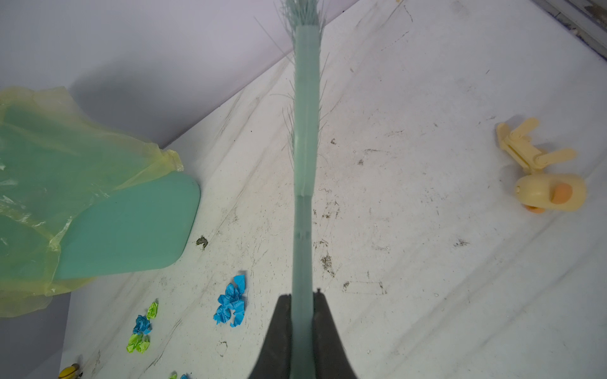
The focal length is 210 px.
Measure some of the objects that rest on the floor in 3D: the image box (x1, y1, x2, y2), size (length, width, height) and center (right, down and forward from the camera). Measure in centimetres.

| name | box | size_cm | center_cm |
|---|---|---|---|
| blue crumpled wrapper | [213, 275, 246, 327] | [7.8, 4.2, 2.0] | [-10.9, 16.7, 33.6] |

